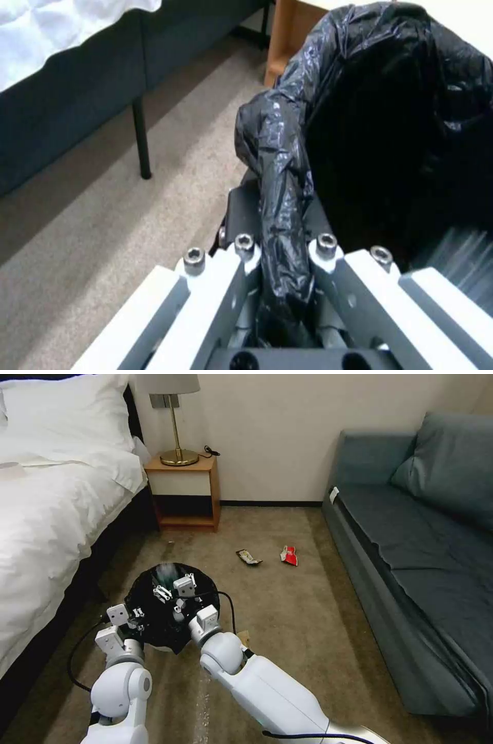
Tell me how far into the scene the black bag at (359, 128) sits, measured from the camera. In centimeters, please. Number only.

18.2

Could you estimate how far pixel (281, 224) is from the camera (centimeters)? Number only.

8.9

What's the distance from my viewpoint to pixel (350, 85) (centimeters)? Number only.

15.6

Which is the closer of the two, pixel (362, 316) or pixel (279, 170)?

pixel (362, 316)

Quick one: depth of pixel (342, 102) (centimeters)? Number only.

16.2

